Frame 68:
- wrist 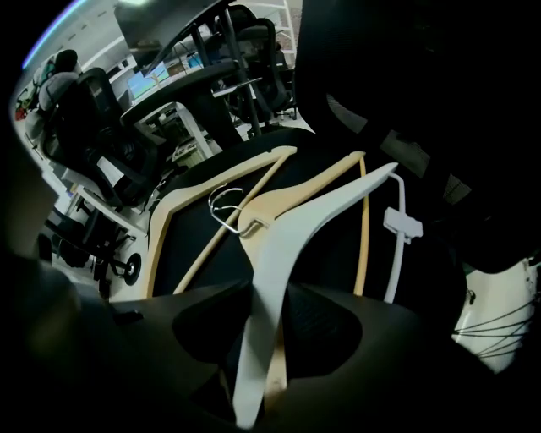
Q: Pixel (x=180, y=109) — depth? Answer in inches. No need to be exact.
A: 21 inches
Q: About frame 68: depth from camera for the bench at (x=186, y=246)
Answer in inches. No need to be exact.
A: 6 inches
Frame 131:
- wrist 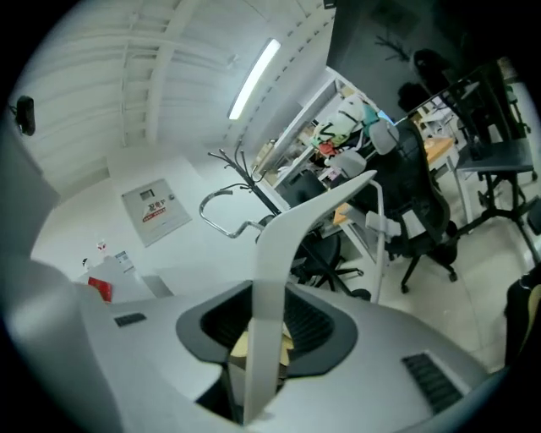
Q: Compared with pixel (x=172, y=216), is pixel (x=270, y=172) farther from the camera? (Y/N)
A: Y
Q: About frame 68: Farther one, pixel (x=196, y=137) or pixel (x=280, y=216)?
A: Pixel (x=196, y=137)
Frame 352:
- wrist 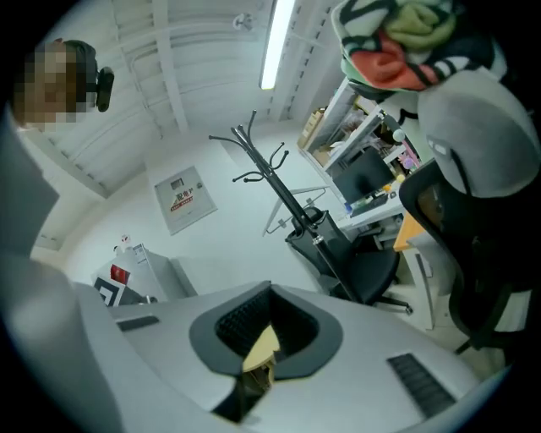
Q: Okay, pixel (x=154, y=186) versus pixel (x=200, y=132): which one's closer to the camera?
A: Pixel (x=154, y=186)
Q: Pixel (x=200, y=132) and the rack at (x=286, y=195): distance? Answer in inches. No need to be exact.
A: 63 inches
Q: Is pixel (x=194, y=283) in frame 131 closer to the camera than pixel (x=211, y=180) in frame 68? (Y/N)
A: N
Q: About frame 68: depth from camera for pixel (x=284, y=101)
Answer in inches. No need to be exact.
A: 30 inches
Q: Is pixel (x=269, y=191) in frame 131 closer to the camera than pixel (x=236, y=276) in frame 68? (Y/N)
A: N
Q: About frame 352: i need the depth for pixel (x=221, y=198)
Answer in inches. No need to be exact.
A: 46 inches
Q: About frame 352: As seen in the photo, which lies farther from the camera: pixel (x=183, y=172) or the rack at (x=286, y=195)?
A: Pixel (x=183, y=172)
